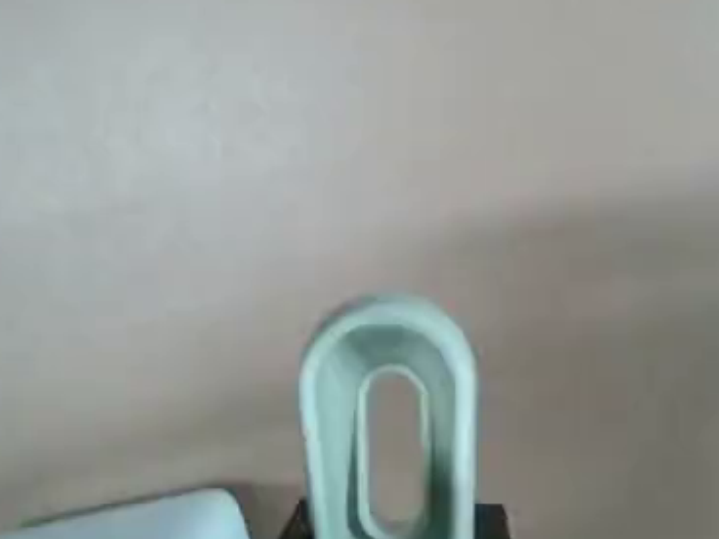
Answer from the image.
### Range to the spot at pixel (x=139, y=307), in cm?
40.4 cm

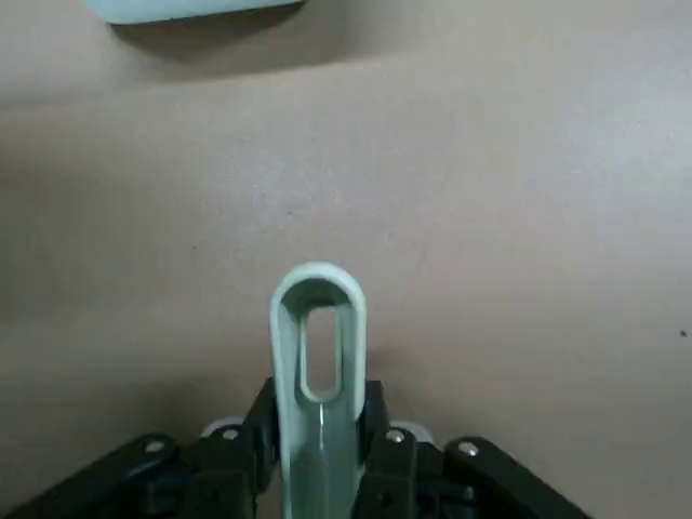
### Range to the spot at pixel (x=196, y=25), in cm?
25.6 cm

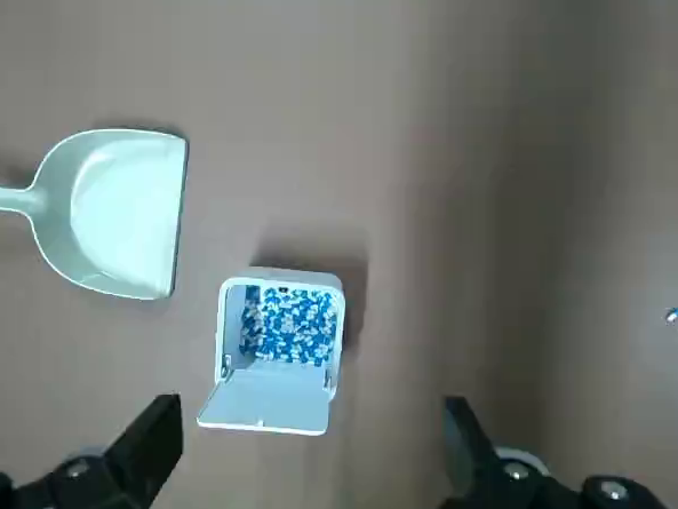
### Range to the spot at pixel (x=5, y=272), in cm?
64.0 cm

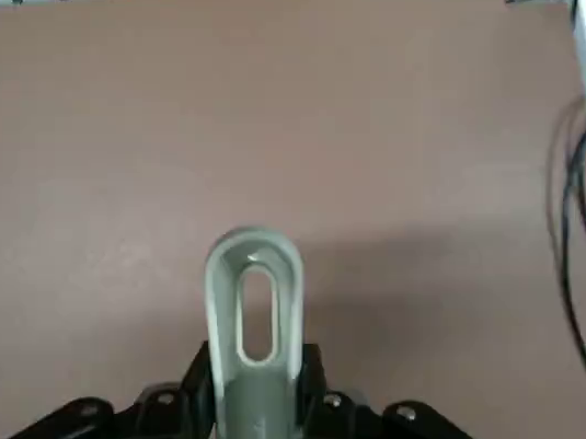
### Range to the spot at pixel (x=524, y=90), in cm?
43.5 cm

